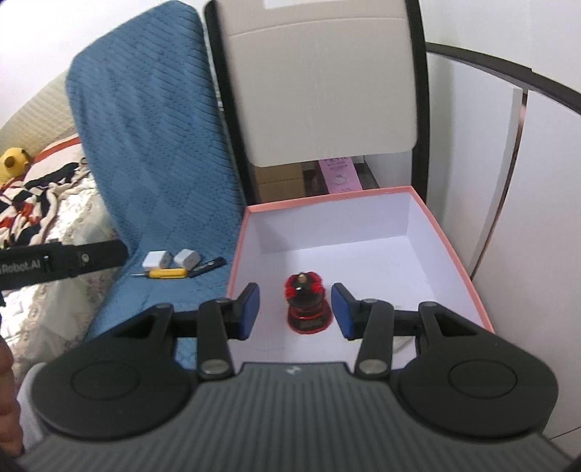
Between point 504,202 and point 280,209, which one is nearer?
point 504,202

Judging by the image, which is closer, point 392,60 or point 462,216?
point 392,60

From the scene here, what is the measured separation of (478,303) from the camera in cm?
26.3

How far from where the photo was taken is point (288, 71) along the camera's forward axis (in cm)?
34.8

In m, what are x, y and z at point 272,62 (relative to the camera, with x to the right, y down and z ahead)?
(-0.034, -0.238, 0.340)

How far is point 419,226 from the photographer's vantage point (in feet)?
1.395

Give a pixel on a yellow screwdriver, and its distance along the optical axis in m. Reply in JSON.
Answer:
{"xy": [167, 273], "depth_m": 0.516}

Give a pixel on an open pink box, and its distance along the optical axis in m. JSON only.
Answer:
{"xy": [326, 198], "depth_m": 0.467}

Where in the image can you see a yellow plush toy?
[13, 162]

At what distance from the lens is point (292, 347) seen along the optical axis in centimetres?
38.2

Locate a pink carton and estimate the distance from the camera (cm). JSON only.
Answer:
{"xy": [338, 174], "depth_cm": 116.0}

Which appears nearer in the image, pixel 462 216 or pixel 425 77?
pixel 425 77

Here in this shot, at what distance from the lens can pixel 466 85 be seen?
0.327m

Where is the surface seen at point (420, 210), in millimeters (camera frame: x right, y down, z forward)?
(206, -24, 409)

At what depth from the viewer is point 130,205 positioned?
514mm

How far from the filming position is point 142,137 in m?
0.427

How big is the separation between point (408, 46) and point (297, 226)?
1.205 feet

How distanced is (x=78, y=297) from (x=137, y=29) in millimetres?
566

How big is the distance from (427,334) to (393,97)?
397mm

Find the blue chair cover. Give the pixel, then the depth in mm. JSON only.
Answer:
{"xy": [152, 145], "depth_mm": 435}

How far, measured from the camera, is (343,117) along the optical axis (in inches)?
15.36

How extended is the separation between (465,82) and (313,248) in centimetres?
42.2
